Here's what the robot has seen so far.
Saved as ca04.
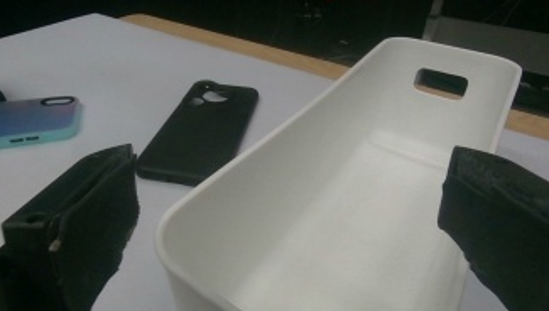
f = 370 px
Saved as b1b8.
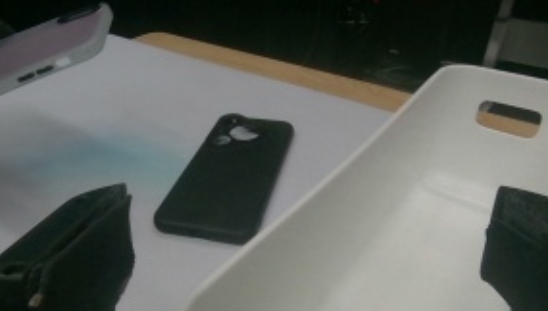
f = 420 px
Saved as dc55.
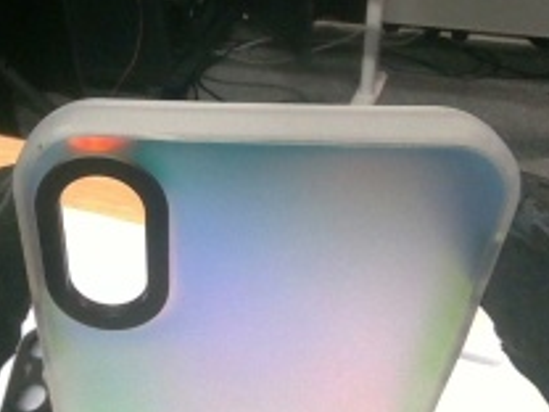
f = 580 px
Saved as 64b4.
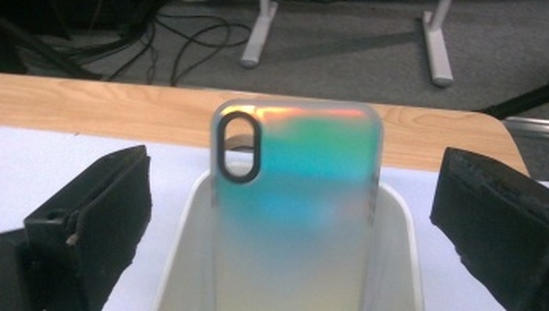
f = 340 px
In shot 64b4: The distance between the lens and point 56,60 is 129.2 cm.
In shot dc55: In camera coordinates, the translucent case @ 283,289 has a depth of 8.1 cm.
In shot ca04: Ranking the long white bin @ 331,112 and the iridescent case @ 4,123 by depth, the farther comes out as the iridescent case.
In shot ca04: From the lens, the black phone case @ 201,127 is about 34.0 cm away.
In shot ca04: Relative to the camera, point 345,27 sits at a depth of 213.4 cm.
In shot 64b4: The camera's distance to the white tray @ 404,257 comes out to 14.4 cm.
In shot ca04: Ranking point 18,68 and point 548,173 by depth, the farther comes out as point 18,68.
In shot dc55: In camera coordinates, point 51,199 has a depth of 7.0 cm.
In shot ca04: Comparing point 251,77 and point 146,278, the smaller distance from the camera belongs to point 146,278.
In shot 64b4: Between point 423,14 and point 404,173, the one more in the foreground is point 404,173.
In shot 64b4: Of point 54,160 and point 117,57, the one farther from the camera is point 117,57.
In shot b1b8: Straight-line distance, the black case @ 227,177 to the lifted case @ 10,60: 16.9 cm.
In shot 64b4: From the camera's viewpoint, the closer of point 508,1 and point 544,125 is point 544,125.
